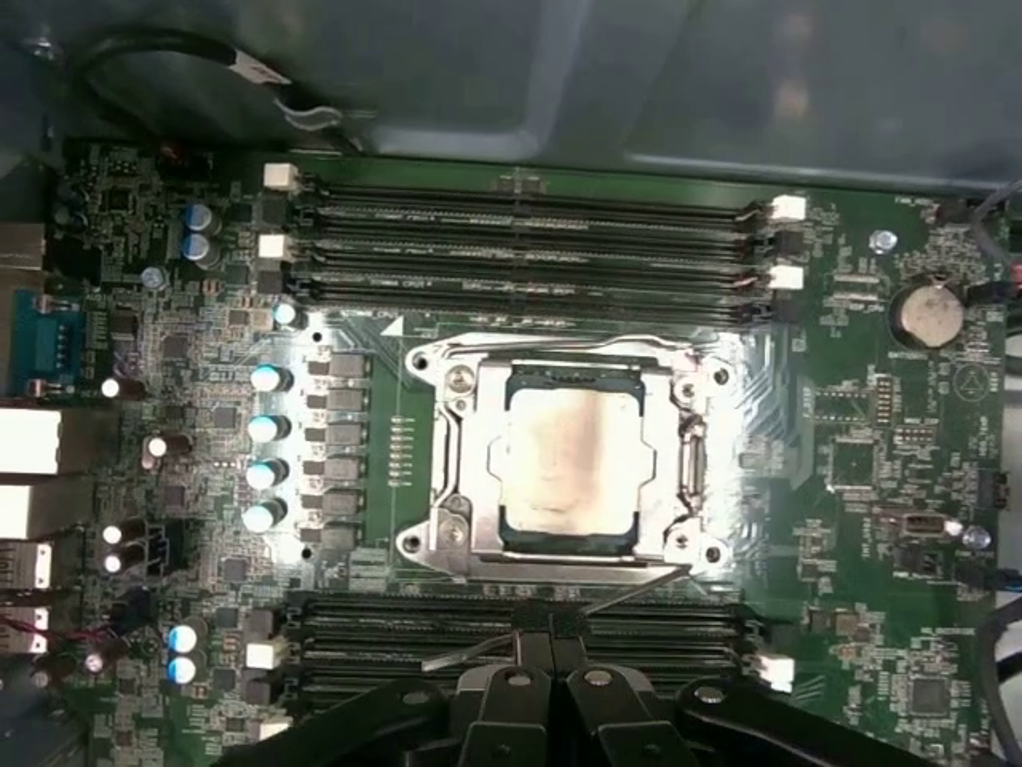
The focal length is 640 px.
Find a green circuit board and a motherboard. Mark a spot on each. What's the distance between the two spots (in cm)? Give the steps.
Green circuit board: pixel (853, 427), depth: about 20.5 cm
Motherboard: pixel (409, 400), depth: about 19.8 cm
Difference in the image plane: about 14.4 cm
Depth difference = 20.5 - 19.8 = 0.7 cm
Straight-line distance = sqrt(difference in the image plane^2 + depth difference^2) = sqrt(14.4^2 + 0.7^2) = 14.4 cm
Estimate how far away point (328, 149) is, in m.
0.196
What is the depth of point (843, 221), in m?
0.206
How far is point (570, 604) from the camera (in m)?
0.198
